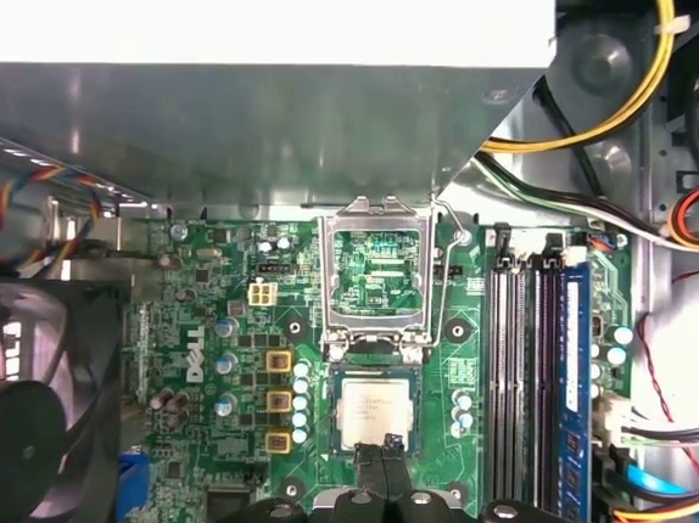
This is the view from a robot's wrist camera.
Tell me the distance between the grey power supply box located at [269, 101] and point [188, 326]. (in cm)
14.9 centimeters
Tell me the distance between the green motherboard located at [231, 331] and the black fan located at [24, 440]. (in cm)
10.0 centimeters
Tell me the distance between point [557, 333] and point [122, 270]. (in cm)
18.8 centimeters
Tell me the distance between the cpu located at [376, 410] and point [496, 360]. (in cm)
5.8 centimeters
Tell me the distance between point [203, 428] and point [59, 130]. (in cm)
14.7 centimeters
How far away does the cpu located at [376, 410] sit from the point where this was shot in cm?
21.4 centimeters
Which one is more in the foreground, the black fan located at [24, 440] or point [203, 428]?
the black fan located at [24, 440]
